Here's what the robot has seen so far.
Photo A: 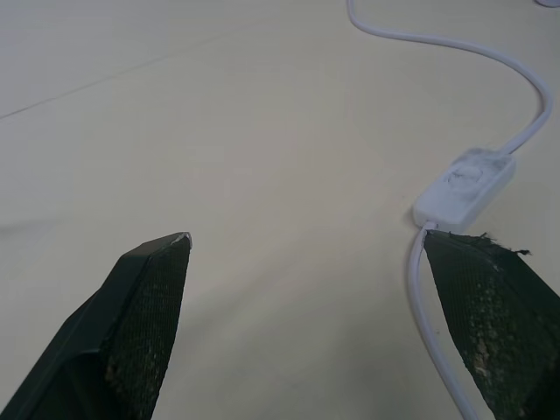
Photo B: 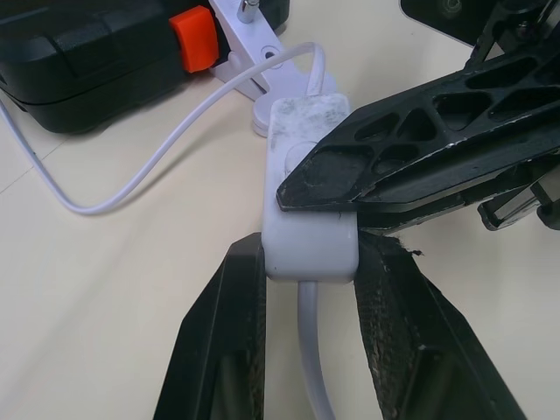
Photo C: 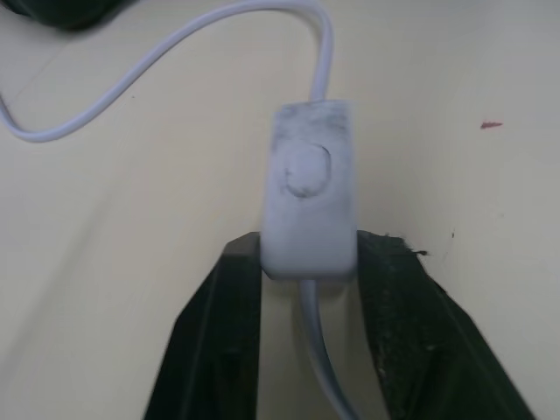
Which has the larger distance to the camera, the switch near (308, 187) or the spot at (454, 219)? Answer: the spot at (454, 219)
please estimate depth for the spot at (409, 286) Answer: 2.6 inches
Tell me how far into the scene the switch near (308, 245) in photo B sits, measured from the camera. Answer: 3.2 inches
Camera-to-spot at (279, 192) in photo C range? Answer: 3.5 inches
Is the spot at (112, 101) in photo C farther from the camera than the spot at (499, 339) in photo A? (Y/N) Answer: Y
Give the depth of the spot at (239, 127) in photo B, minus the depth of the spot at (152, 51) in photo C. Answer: 2.9 inches
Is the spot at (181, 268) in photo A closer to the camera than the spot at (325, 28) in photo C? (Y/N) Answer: Y
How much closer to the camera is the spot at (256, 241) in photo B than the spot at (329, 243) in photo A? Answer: 3.5 inches
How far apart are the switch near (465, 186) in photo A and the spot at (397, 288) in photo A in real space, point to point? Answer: 2.5 inches
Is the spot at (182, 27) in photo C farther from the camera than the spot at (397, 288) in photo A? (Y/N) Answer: Y
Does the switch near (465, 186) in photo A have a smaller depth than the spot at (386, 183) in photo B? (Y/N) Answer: N
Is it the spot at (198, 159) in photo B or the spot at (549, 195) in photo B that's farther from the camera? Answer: the spot at (198, 159) in photo B
